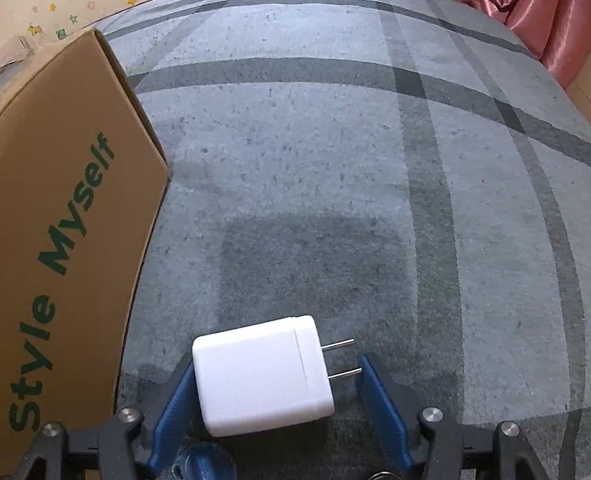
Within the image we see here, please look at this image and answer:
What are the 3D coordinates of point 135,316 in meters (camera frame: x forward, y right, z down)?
(0.131, -0.084, 0.038)

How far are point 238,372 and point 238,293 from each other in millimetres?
47

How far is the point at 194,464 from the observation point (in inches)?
3.66

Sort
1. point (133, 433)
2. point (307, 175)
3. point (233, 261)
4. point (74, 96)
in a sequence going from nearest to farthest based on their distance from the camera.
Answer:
point (133, 433), point (74, 96), point (233, 261), point (307, 175)

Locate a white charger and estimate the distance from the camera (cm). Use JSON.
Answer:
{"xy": [263, 374], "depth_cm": 9.5}

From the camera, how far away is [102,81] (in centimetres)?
9.6

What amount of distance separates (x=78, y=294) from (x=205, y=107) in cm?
18.0

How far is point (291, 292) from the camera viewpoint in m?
0.136

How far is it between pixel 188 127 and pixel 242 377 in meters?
0.188

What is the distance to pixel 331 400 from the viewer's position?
9.2 cm

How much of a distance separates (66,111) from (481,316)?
0.698ft

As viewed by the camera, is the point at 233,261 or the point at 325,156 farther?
the point at 325,156

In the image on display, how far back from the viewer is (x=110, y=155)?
0.112m

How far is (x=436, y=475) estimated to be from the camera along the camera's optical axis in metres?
0.044

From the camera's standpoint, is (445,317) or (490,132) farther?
(490,132)

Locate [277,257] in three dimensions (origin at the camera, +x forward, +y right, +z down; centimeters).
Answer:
(14.5, -0.9, 0.9)

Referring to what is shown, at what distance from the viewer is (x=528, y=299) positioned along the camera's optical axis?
0.416 ft

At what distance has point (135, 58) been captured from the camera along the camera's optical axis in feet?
1.001
